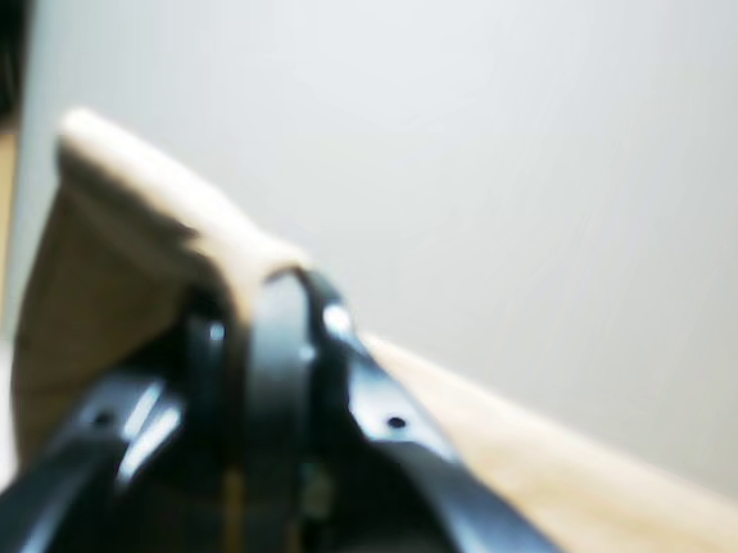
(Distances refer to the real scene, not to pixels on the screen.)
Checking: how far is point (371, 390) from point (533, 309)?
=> 40.7 centimetres
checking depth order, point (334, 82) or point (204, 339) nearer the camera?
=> point (204, 339)
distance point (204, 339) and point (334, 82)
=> 34.5 centimetres
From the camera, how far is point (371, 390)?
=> 9.1 centimetres
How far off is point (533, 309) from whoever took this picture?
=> 48.4 centimetres
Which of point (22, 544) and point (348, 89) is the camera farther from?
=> point (348, 89)
